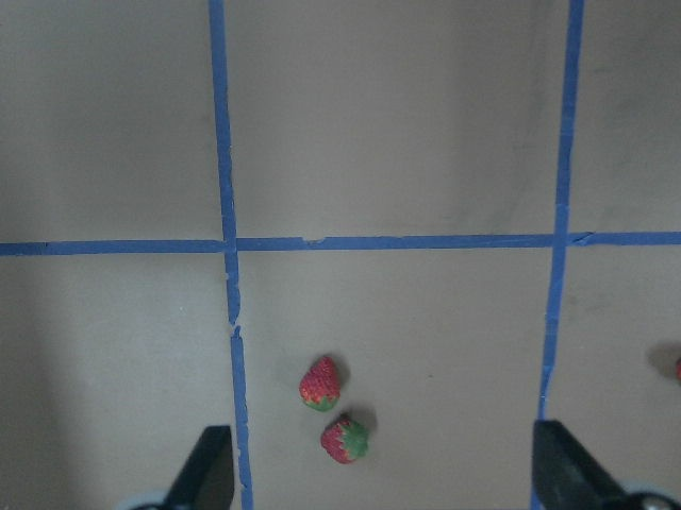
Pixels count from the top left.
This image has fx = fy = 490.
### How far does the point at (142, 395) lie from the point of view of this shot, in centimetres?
39.1 centimetres

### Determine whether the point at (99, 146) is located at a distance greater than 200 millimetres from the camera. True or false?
true

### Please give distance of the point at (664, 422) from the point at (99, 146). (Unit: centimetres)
48.1 centimetres

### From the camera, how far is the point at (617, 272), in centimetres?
36.7 centimetres

